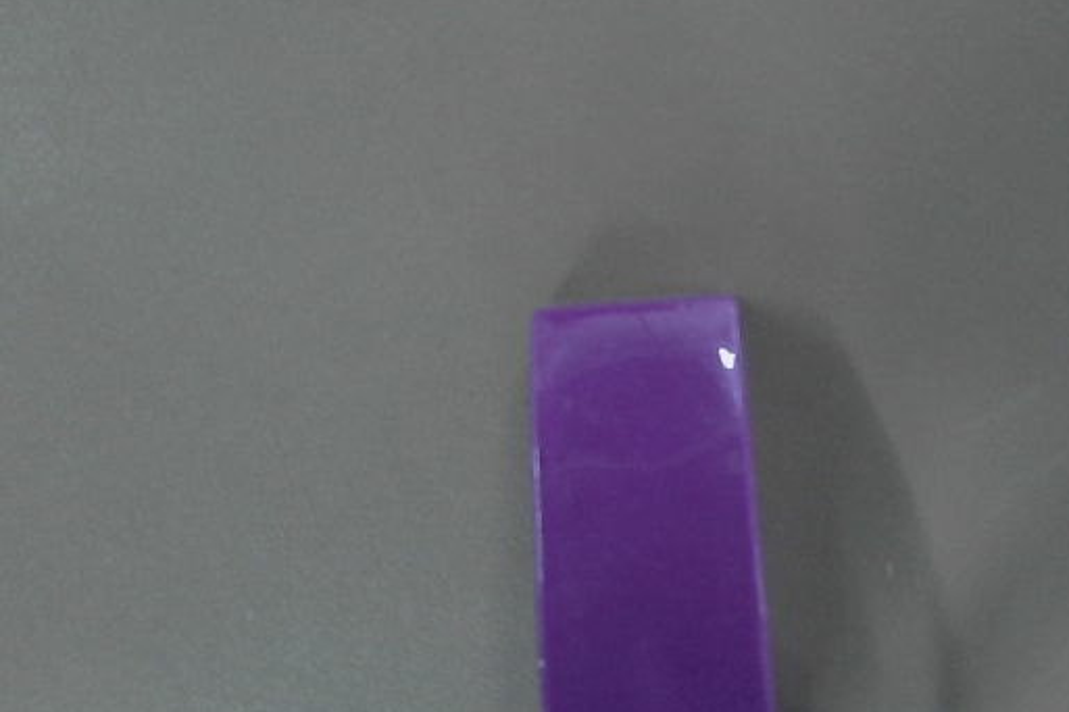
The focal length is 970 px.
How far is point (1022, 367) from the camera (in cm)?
16.4
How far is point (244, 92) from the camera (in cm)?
16.2
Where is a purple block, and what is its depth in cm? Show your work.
Position in the image: (651, 586)
Opposite edges: (538, 564), (758, 548)
Size in pixels = sqrt((758 - 538)**2 + (564 - 548)**2) = 221 px
Physical size ~ 3.0 cm
Distance from the camera = focal length * physical size / size in pixels = 970 * 3.0 / 221 = 13.2 cm
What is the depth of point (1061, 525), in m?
0.166
